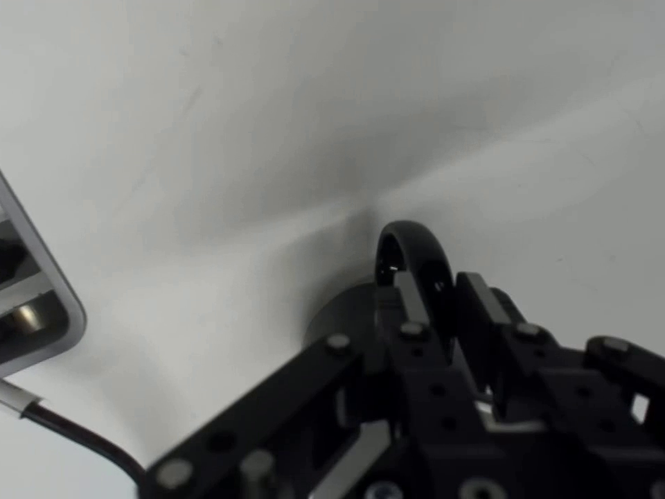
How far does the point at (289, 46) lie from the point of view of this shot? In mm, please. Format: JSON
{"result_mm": 237}
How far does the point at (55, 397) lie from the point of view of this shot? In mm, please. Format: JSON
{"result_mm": 269}
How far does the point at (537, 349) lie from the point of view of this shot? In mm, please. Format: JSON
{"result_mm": 121}
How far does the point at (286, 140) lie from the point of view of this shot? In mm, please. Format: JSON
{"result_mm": 249}
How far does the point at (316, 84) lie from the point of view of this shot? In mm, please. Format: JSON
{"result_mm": 243}
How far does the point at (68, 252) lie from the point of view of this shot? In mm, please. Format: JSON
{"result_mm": 249}
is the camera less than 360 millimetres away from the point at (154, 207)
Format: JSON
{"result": true}
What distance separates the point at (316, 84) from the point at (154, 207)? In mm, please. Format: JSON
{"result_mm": 99}
